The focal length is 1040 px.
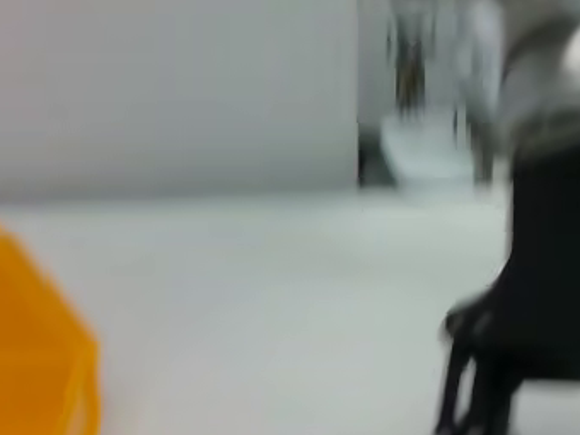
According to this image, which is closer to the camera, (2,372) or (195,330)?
(2,372)

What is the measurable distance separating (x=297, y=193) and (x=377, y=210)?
0.242 feet

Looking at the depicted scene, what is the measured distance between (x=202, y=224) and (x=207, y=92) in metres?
0.102

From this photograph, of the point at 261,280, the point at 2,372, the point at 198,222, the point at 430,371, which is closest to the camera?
the point at 2,372

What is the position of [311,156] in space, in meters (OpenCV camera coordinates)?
(0.017, -0.048, 0.809)

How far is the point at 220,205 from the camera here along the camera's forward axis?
79.9 centimetres

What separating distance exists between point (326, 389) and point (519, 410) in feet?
0.323

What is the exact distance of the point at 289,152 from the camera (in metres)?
0.807

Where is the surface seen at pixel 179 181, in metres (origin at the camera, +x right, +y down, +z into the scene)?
(-0.086, -0.028, 0.812)

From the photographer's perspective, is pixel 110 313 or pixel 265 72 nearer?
pixel 110 313

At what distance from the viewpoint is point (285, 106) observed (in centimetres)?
79.3

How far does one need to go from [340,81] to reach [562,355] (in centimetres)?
45.6

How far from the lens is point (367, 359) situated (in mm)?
580

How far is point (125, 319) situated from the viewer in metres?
0.630

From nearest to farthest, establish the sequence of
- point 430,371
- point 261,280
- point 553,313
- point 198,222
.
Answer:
point 553,313
point 430,371
point 261,280
point 198,222

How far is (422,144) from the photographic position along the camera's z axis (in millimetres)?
2168

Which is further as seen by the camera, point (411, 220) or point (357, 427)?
point (411, 220)

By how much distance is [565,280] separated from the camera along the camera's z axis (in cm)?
36.1

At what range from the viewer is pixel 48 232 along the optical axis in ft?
2.477

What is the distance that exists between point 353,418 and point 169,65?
35.1 cm

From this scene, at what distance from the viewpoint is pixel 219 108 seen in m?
0.790

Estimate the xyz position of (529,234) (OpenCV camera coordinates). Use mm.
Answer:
(84, 6, 368)

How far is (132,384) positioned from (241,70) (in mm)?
301
